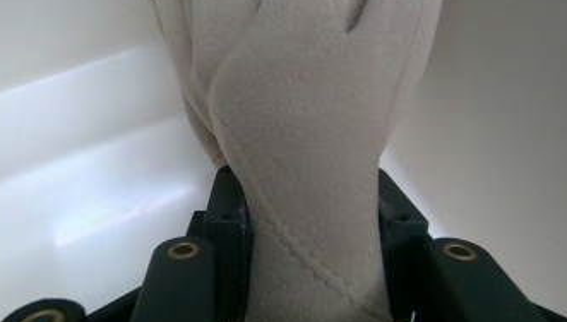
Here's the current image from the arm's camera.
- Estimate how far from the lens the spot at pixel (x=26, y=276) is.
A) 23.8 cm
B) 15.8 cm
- B
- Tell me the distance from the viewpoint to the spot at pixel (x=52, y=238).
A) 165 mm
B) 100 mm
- A
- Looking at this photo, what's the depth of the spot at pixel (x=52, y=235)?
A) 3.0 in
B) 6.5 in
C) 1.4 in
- B
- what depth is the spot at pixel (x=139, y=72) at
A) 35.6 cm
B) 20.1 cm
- B
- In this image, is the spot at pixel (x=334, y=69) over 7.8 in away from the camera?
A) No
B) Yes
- A
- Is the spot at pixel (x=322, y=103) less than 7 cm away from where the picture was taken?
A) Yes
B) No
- B
